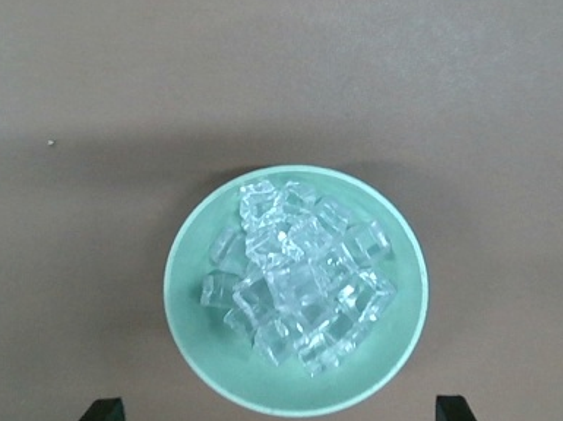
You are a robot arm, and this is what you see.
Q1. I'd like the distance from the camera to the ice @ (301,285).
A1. 31.4 cm

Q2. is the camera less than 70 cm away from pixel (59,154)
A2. yes

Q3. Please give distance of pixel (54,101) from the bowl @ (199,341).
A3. 15.8 cm

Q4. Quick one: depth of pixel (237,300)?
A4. 31.7 cm

